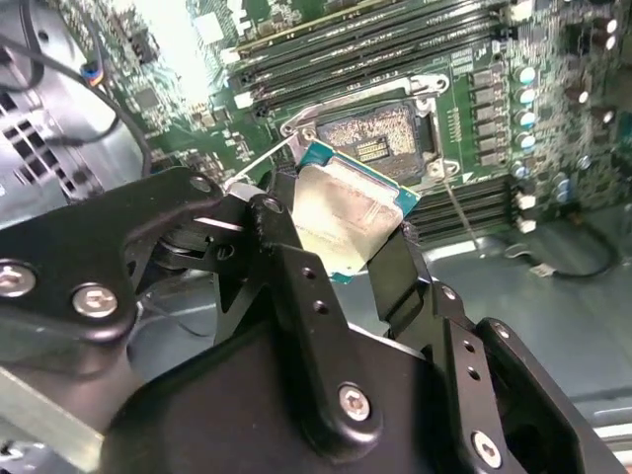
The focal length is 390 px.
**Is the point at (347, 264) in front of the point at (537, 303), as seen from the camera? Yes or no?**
yes

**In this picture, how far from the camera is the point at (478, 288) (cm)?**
26.0

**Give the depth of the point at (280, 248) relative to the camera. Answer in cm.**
9.0

